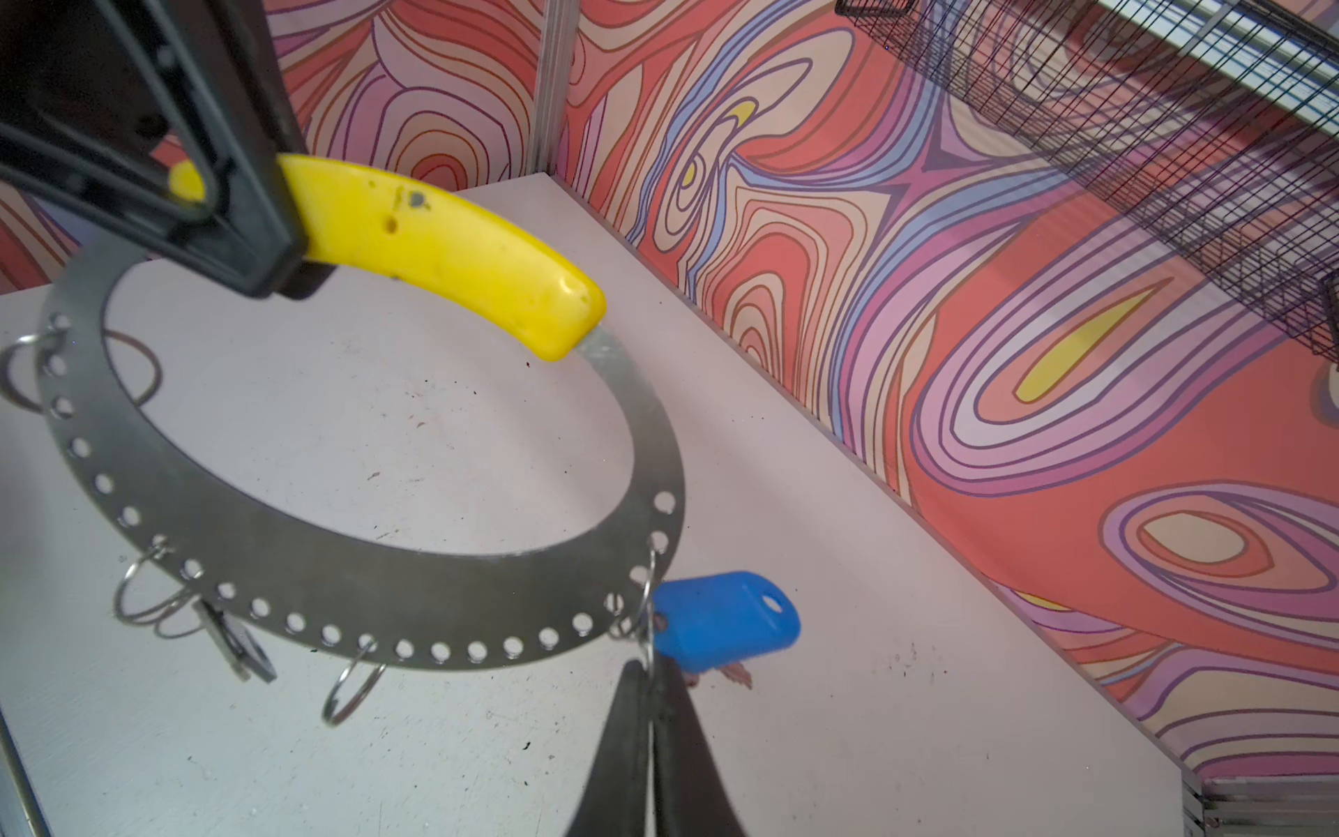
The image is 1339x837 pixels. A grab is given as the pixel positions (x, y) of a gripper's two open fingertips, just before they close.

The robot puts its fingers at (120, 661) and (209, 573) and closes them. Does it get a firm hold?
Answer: Yes

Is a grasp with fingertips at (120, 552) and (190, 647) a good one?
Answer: Yes

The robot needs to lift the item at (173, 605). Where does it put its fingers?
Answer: [[81, 609], [220, 601]]

